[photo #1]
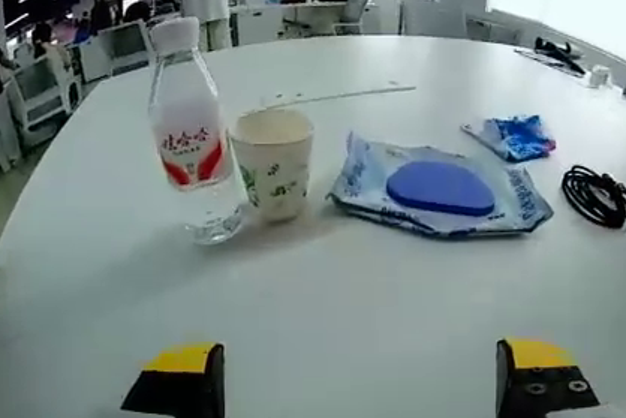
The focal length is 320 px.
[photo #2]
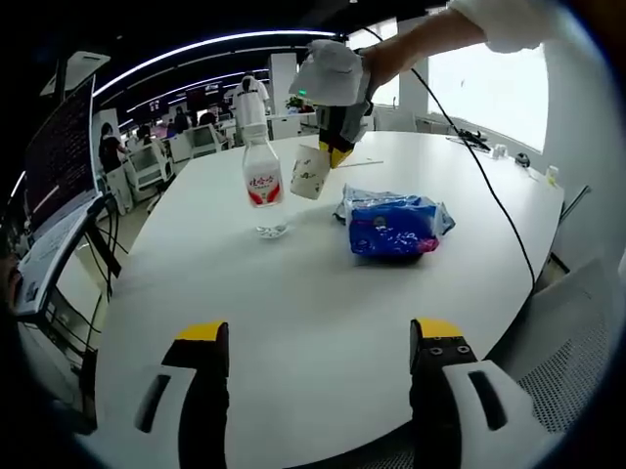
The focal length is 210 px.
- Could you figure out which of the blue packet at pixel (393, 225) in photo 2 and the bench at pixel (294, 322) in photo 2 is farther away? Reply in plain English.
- The blue packet is the more distant one.
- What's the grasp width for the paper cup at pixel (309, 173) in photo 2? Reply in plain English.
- Maybe 0.054 metres.
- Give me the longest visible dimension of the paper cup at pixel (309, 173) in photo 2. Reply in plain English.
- It's about 0.081 metres long.
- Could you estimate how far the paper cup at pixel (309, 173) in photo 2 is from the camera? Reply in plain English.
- Estimated at 0.311 metres.
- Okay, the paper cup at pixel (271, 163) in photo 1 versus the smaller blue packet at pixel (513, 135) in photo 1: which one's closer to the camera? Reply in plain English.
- That's the paper cup.
